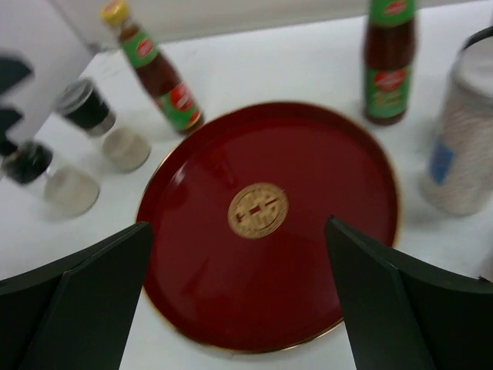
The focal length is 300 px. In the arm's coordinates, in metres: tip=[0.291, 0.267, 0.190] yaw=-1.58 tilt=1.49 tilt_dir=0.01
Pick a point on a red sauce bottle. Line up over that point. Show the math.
Red sauce bottle: pixel (390, 36)
Going straight down, the gripper lands at: (301, 307)
Error right in the image ~ 0.126 m
Error up in the image ~ 0.195 m
Image right, in the arm's axes = (cos(yaw), sin(yaw)) = (cos(-1.58), sin(-1.58)) = (-0.009, -1.000)
Image up, in the arm's axes = (-sin(yaw), cos(yaw)) = (1.000, -0.009)
Move = error right * image right + error up * image up = 0.126 * (-0.009, -1.000) + 0.195 * (1.000, -0.009) = (0.194, -0.128) m
Target = tip + move = (0.291, 0.267) + (0.194, -0.128) = (0.485, 0.139) m
Distance to move = sqrt(0.194**2 + (-0.128)**2) = 0.232 m
Already lined up (within 0.02 m)? 0.232 >= 0.02, so no
